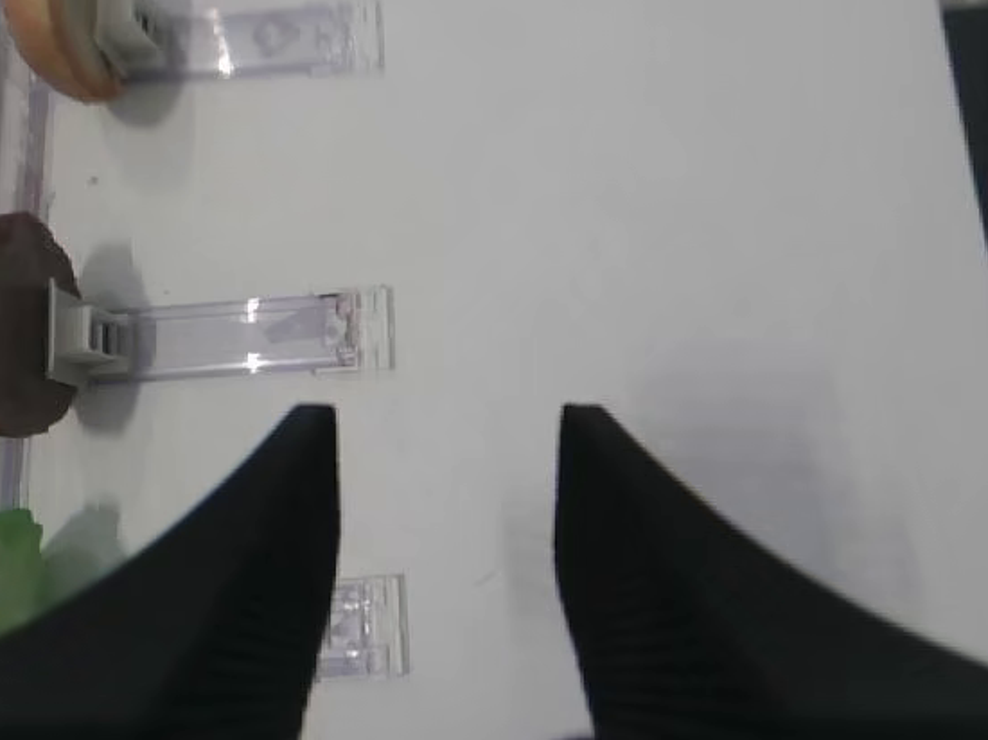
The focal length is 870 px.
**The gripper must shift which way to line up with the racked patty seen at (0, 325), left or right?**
left

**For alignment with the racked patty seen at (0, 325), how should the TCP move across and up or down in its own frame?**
left: 16.5 cm, down: 6.8 cm

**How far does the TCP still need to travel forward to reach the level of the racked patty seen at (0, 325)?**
19.5 cm

